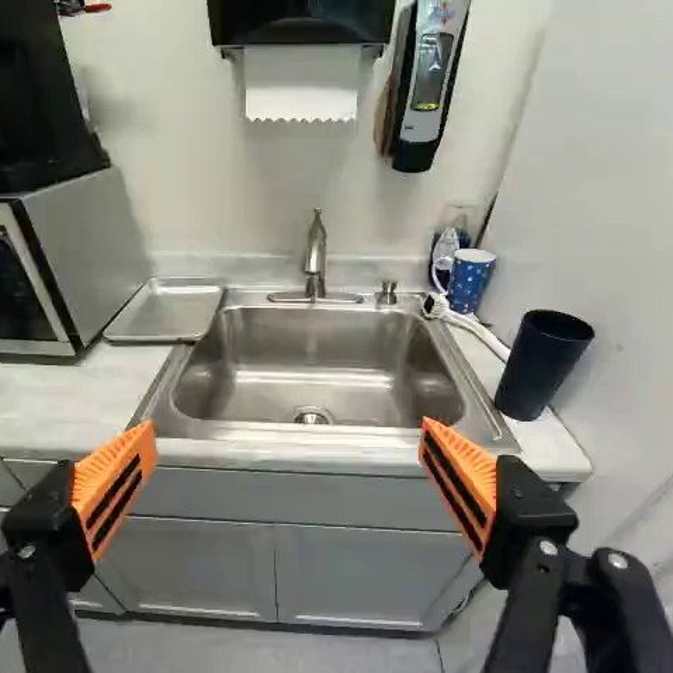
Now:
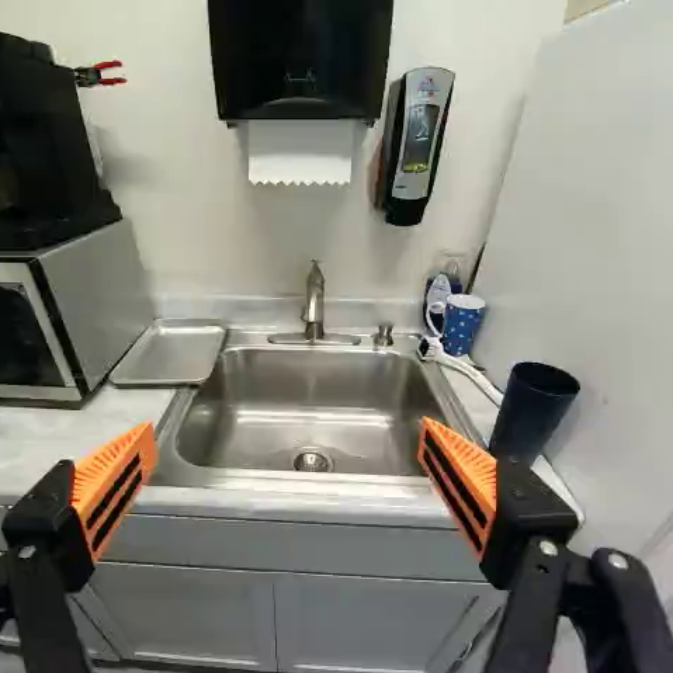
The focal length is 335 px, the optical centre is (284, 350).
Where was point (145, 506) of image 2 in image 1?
hidden
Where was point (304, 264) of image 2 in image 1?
[304, 219]
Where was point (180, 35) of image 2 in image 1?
out of view
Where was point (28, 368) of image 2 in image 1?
[18, 322]
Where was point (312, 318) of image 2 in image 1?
[314, 269]
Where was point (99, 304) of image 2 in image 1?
[89, 256]
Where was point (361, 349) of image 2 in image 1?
[364, 307]
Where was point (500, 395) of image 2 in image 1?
[507, 349]
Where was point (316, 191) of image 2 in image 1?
[319, 131]
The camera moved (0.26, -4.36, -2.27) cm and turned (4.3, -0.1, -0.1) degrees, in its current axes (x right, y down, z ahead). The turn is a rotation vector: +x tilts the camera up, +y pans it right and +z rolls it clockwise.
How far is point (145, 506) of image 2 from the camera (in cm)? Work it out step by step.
Match in image 1: hidden, so can't triangulate
Depth by eye: about 54.3 cm
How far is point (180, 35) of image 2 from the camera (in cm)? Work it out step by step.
Match in image 1: out of view, so can't triangulate
Depth by eye: about 69.8 cm
